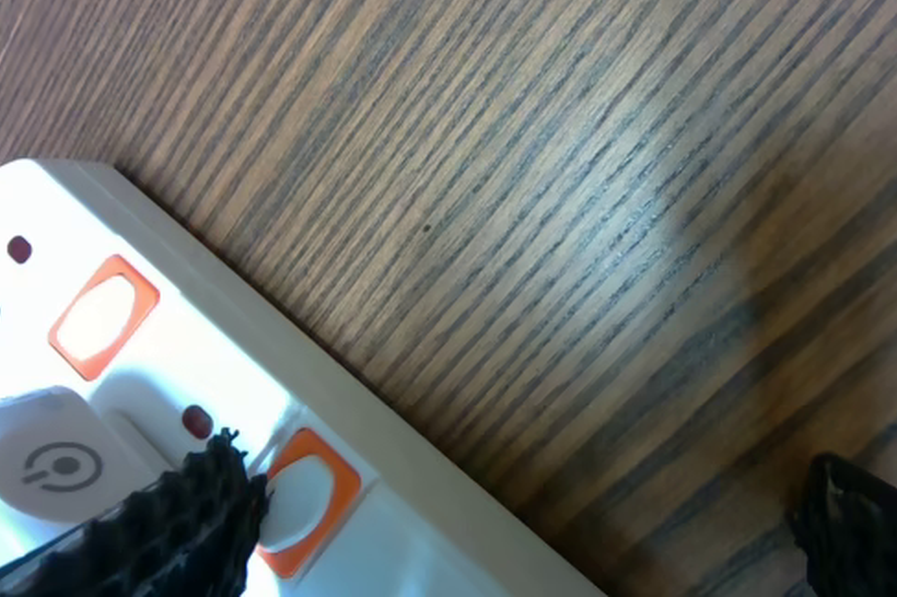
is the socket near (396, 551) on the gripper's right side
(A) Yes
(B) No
B
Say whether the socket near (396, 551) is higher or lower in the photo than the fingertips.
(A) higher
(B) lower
B
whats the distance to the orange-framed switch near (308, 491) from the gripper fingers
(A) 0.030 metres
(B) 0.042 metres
B
